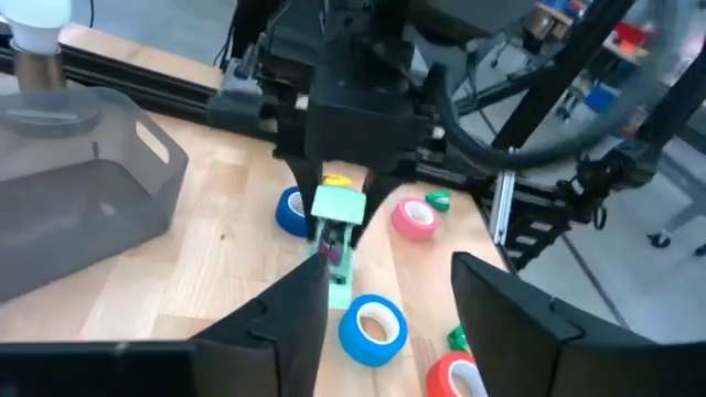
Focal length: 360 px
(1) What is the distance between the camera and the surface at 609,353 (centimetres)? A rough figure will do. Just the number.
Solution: 5
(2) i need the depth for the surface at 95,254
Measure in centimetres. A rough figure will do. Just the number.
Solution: 29
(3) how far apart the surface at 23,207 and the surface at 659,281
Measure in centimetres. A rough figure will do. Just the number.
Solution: 320
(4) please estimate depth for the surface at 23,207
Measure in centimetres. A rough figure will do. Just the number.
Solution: 31
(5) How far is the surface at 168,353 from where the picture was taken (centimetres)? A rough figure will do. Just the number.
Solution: 4
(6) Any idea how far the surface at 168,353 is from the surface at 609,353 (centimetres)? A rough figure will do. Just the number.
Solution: 6
